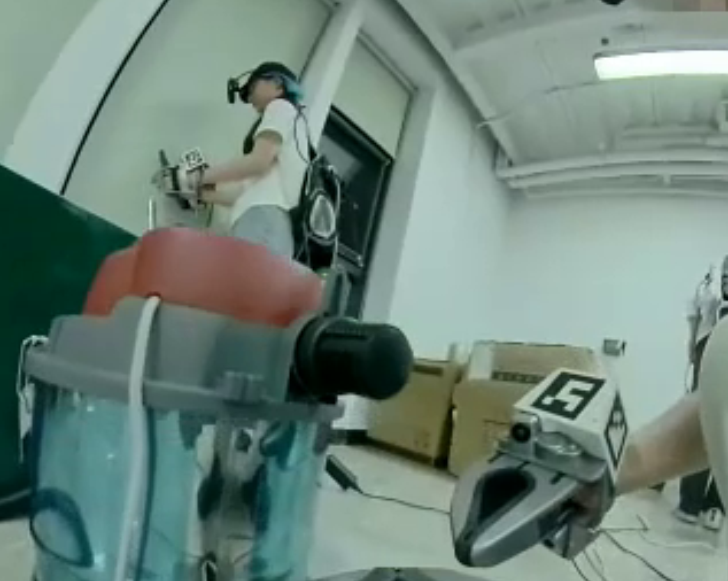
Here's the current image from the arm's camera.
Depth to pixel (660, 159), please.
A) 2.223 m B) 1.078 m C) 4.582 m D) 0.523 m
A
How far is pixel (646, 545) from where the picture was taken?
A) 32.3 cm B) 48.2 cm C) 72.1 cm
C
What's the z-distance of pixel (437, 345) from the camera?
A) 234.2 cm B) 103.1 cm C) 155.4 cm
A
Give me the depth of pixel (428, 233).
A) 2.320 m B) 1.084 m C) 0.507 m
A
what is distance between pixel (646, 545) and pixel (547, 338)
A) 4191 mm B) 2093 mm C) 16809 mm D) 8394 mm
B
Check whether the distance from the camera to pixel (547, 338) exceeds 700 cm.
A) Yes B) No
B
